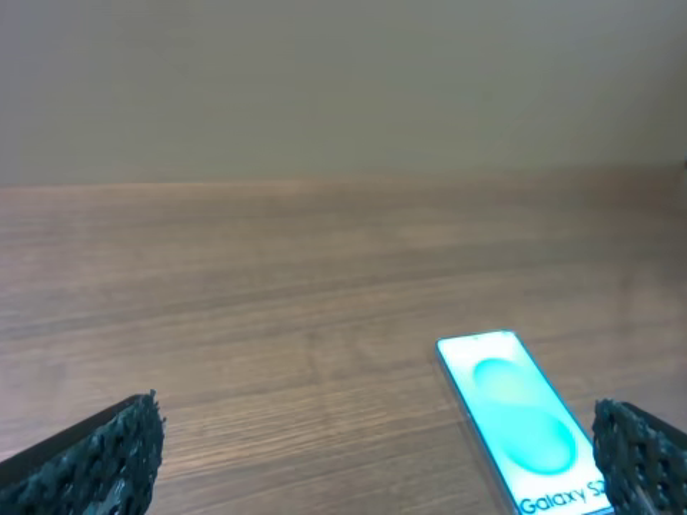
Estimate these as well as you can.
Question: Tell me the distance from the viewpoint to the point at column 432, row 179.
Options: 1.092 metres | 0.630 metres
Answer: 0.630 metres

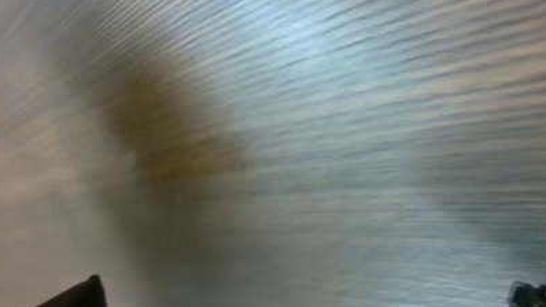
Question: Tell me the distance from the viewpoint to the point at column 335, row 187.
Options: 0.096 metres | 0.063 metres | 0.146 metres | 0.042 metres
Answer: 0.146 metres

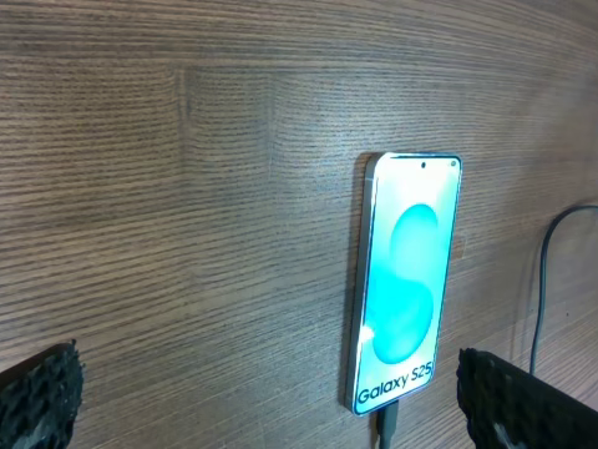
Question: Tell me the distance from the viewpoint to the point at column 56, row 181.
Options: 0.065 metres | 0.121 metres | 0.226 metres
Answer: 0.121 metres

